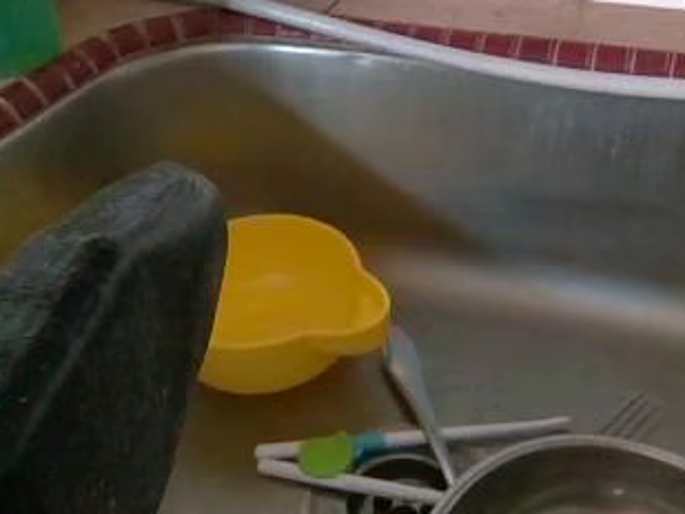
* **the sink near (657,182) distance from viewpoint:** 44 cm
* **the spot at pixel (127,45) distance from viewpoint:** 48 cm
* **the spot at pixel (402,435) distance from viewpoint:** 44 cm
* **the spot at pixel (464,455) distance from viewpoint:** 43 cm
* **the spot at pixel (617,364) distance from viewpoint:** 46 cm
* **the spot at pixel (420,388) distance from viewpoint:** 46 cm
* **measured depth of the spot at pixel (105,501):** 7 cm
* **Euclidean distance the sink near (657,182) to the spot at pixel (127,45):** 28 cm
